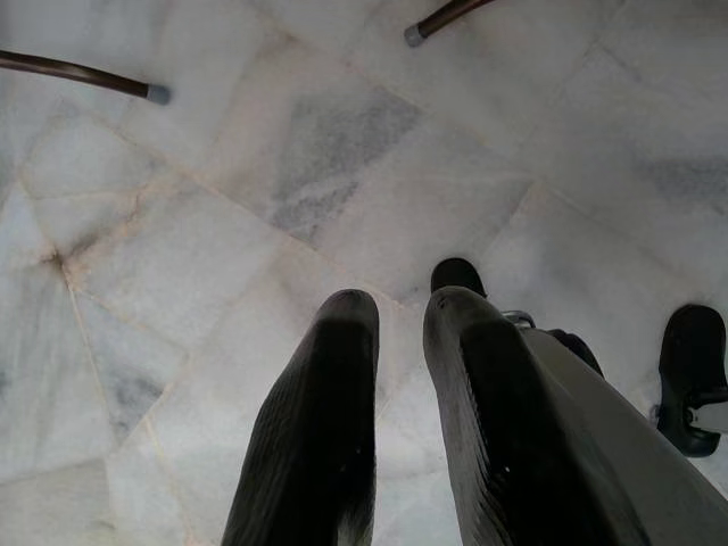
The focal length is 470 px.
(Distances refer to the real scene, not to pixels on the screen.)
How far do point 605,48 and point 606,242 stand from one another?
0.273 metres

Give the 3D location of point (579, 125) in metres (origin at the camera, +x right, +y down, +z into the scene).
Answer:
(0.298, -0.204, 0.639)

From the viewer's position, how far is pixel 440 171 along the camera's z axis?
66.1 centimetres

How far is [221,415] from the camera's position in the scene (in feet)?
2.337

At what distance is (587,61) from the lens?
639 millimetres

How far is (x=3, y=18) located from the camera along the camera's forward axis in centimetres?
76.1

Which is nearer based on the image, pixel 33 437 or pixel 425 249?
pixel 425 249

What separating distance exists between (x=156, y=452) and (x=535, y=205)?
0.696 m

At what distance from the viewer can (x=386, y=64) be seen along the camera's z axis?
2.202ft

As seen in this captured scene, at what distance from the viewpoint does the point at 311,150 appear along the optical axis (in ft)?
2.247

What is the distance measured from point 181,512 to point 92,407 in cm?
22.3

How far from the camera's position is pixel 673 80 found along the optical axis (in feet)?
2.051

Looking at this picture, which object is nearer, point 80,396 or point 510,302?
point 510,302

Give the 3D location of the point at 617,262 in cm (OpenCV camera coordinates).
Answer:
(34.6, -1.2, 63.1)

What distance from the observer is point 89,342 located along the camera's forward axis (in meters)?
0.739

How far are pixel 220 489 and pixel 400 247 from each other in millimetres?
475

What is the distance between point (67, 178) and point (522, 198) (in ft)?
2.352

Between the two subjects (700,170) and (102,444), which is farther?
(102,444)

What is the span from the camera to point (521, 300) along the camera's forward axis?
0.647m

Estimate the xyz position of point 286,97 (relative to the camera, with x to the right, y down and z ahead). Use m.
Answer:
(-0.123, -0.263, 0.691)

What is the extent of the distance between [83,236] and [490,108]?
66.7 cm
